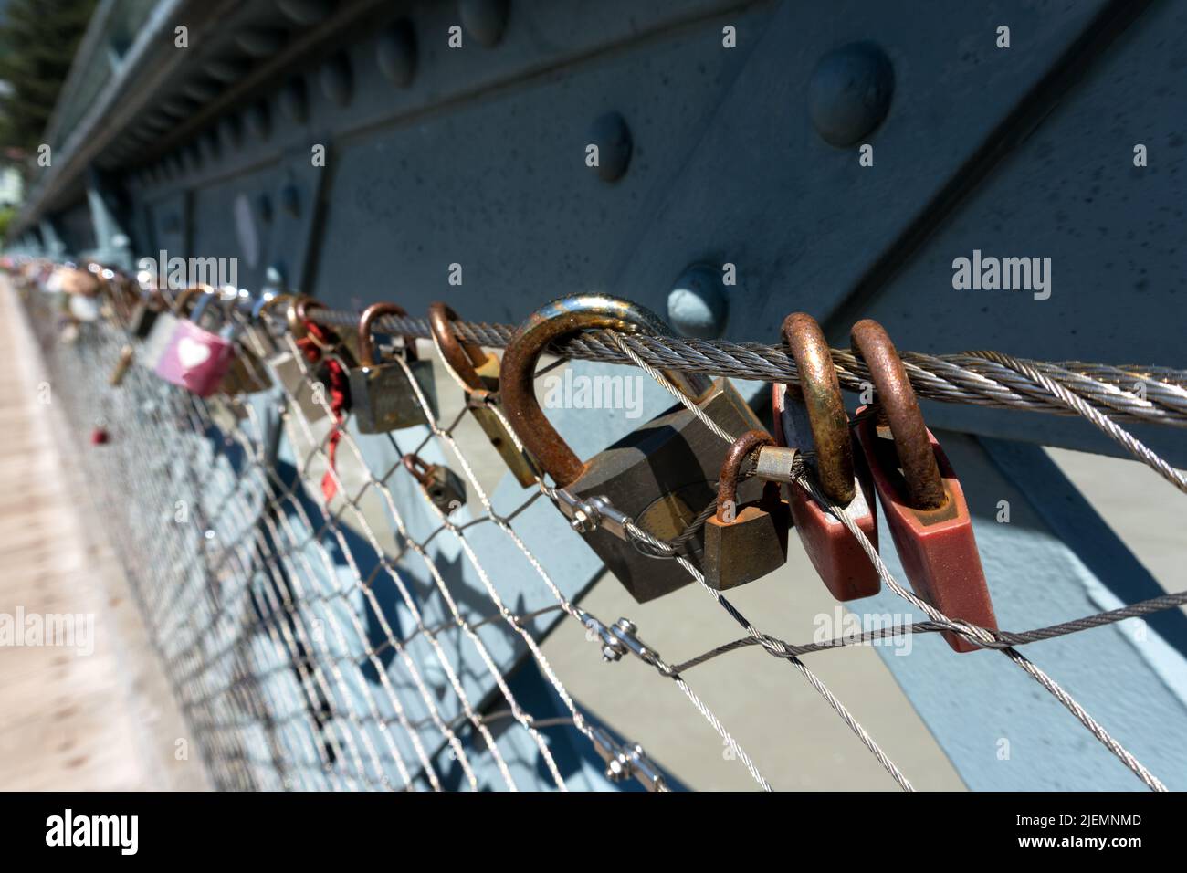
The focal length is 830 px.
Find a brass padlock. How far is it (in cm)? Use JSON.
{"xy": [637, 458], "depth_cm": 23.6}
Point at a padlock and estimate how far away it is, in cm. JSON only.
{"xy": [919, 492], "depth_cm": 17.8}
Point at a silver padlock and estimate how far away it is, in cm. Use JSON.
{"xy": [388, 382], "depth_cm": 36.8}
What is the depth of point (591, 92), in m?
0.377
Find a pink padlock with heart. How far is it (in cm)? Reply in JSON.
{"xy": [196, 359], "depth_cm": 53.1}
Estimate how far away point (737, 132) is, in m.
0.302
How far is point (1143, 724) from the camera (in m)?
0.263
